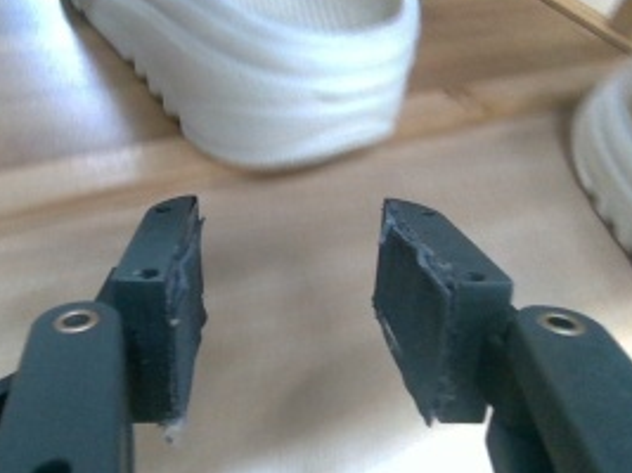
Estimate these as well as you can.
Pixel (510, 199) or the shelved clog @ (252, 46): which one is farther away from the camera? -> pixel (510, 199)
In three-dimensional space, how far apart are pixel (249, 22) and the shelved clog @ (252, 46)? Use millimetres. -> ~7 millimetres
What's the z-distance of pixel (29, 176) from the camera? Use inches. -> ~6.6 inches
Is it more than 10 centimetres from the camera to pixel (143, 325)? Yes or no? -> no
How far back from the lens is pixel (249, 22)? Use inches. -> ~6.1 inches
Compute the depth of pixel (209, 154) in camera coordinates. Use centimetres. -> ~18.7 centimetres
